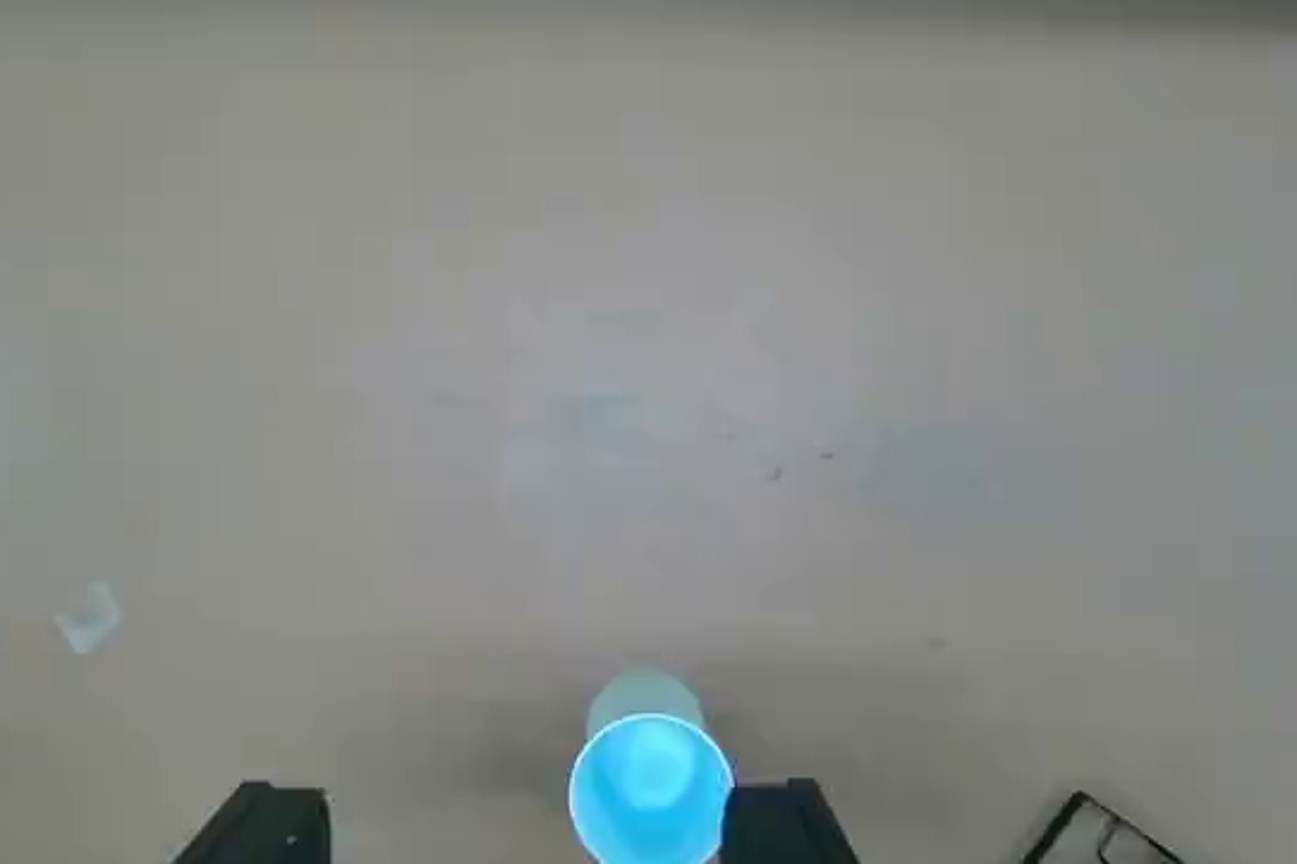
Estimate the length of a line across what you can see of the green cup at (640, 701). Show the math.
Actual span ≈ 6.7 cm
Opposite edges: (589, 706), (696, 697)
Span in pixels = sqrt((696 - 589)^2 + (706 - 697)^2) = 107 px
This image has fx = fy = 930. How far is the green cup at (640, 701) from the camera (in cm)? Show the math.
Distance = focal length * actual span / span in pixels = 930 * 6.7 / 107 = 58.2 cm
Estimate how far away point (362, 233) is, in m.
0.594
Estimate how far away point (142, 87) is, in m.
0.599
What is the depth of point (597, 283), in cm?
58.7
